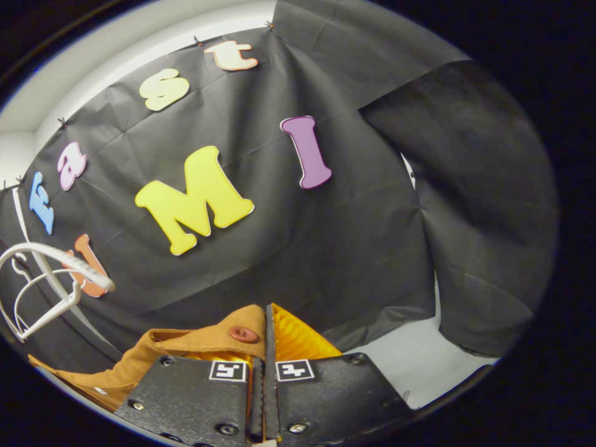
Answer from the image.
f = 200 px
Check whether the distance from the camera to the point at <233, 205> is below 100 cm. Reply YES or NO.
YES
So is the point at <412, 174> further from the camera than 150 cm, would you say? Reply YES or NO.
NO
Does the camera see the point at <264, 128> from a shorter distance than the point at <379, 338>? Reply YES or NO.
YES
distance from camera to the point at <204, 268>?
Approx. 64 cm
Guess how far the point at <144, 117> is from the lens.
Approx. 49 cm
What depth does the camera see the point at <197, 178> at?
Approx. 60 cm
How much is the distance from the point at <233, 205> to the point at <204, 268>?
Approx. 28 cm
Checking: how far is the point at <197, 178> from the point at <379, 338>?
Approx. 137 cm
